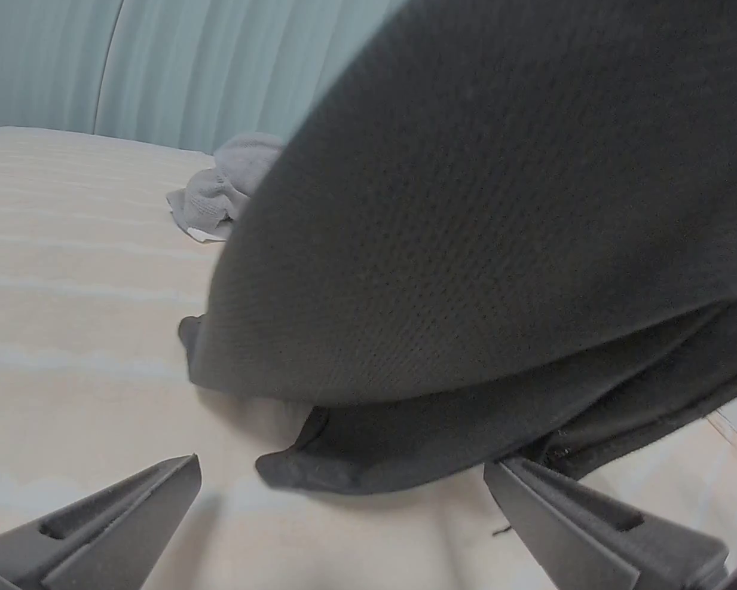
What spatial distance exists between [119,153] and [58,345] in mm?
781

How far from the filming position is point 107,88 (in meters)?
0.964

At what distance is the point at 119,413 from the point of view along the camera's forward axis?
0.111 meters

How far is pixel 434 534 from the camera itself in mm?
117

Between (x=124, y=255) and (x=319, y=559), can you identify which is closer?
(x=319, y=559)

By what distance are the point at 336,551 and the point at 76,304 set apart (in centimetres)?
21.1

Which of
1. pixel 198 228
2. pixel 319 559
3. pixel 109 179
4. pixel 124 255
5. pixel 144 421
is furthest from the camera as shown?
pixel 109 179

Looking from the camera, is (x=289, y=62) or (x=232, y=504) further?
(x=289, y=62)

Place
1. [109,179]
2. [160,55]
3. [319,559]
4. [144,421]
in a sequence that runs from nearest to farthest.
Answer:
[319,559] < [144,421] < [109,179] < [160,55]

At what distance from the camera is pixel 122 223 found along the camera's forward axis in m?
0.272

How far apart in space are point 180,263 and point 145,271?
36 mm

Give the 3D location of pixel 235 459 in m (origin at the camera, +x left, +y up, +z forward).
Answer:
(0.058, -0.073, 0.119)

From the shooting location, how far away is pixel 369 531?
0.111 metres

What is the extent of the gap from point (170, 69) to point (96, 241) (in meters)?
1.403

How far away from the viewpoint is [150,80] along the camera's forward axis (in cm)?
102.8

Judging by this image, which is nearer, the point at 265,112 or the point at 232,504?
the point at 232,504

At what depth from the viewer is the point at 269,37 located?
1.113m

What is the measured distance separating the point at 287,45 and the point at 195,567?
166.2 centimetres

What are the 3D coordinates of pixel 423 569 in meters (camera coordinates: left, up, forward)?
(-0.025, -0.113, 0.100)

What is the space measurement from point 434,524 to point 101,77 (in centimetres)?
183.1

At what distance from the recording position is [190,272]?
0.241 m

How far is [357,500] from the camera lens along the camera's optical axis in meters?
0.123

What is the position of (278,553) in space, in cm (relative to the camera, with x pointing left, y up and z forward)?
(3.2, -9.6, 9.0)
